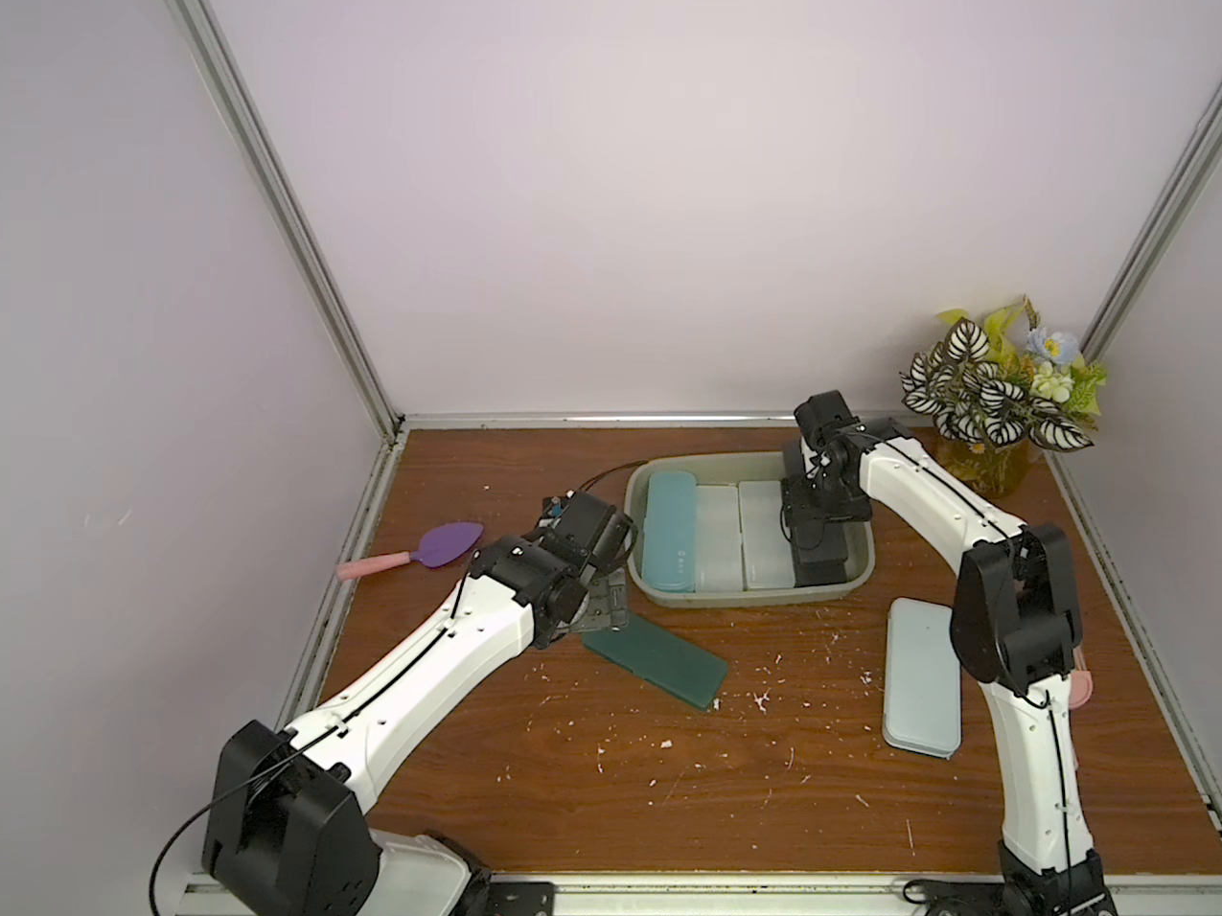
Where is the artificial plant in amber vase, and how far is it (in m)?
(996, 389), 0.889 m
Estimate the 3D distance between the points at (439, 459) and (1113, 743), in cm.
108.5
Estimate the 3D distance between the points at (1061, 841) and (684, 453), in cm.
71.9
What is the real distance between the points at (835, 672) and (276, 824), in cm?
68.3
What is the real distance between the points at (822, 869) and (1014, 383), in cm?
63.4
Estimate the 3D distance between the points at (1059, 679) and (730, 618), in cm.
45.9
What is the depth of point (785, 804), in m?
0.835
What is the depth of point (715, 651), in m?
0.949
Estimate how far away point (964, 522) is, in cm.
62.4
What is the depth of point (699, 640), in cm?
96.4
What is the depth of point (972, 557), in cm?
58.2
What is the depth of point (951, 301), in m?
1.088
